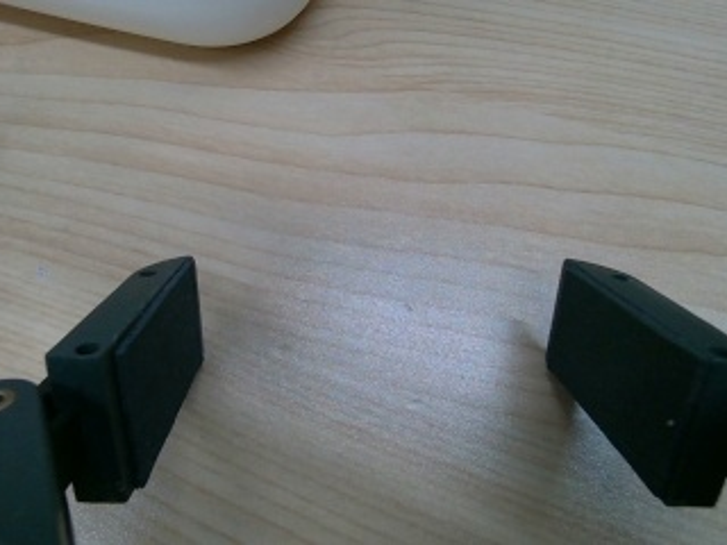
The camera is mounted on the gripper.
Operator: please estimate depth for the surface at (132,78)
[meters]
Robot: Roughly 0.14 m.
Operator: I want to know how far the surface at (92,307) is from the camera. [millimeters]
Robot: 103 mm or so.
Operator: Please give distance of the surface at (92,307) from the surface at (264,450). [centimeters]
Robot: It comes to 5 cm.
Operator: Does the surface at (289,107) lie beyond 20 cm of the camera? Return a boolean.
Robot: False
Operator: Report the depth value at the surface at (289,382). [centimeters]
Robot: Roughly 10 cm.
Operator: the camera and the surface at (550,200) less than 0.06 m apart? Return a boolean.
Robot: False
